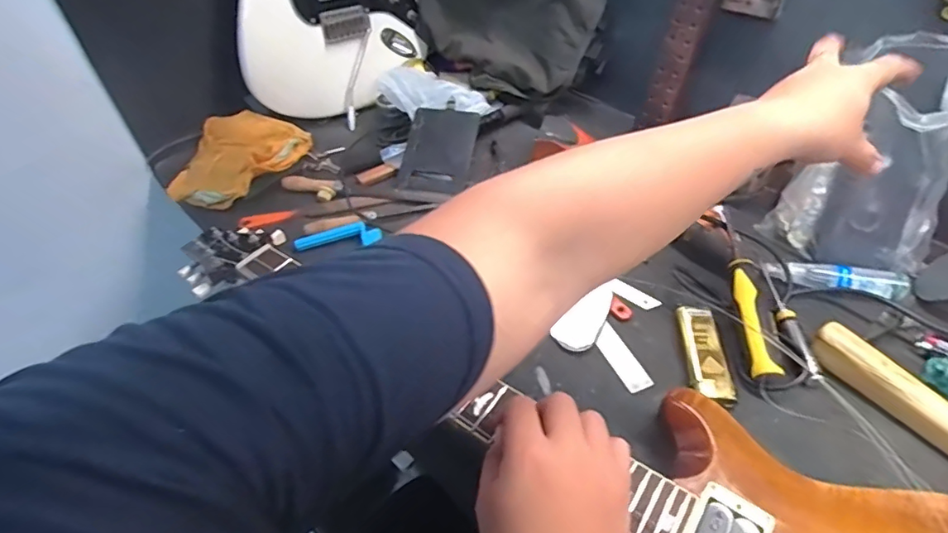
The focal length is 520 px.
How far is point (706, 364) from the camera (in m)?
0.51
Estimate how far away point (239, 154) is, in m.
0.74
